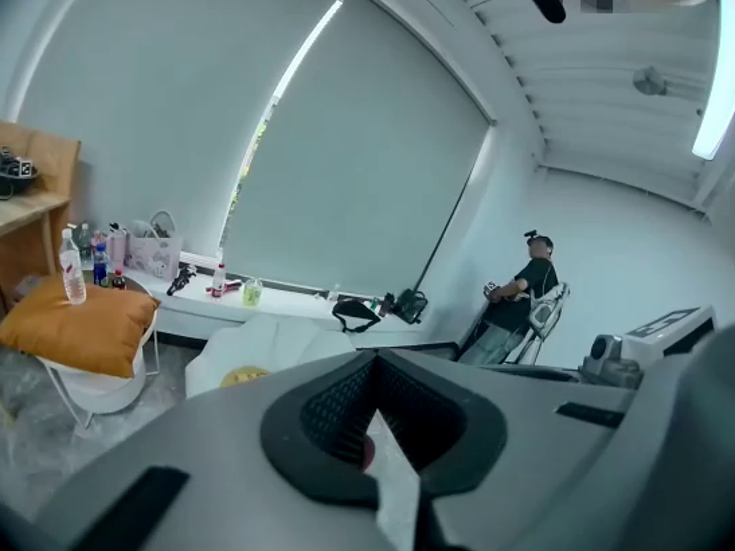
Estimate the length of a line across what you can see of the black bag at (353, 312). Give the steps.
Actual size ≈ 29.4 cm
Opposite edges: (346, 300), (365, 331)
Apparent size = √((365 − 346)² + (331 − 300)²) = 36 px
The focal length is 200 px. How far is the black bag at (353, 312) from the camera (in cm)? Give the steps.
Distance from the camera = focal length × actual size / apparent size = 200 × 29.4 / 36 = 163.3 cm
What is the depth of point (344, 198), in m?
1.343
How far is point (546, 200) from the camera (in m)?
2.187
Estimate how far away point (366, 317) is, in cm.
161.4
